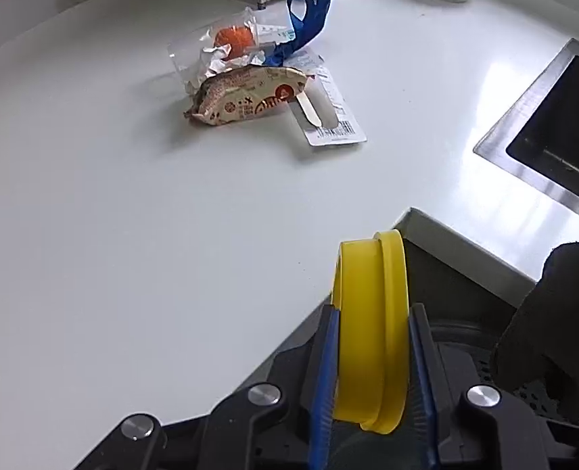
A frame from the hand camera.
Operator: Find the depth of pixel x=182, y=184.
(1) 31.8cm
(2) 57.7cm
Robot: (1) 31.8cm
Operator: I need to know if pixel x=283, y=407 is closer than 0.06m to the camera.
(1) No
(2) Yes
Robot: (1) No
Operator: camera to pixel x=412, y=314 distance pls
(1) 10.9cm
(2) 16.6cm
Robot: (1) 10.9cm
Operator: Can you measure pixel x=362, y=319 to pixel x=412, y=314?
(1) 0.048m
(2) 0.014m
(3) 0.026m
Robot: (2) 0.014m
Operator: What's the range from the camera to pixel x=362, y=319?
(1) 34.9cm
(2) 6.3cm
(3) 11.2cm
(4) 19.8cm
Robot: (3) 11.2cm
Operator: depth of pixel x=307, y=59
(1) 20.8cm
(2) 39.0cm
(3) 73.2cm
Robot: (2) 39.0cm
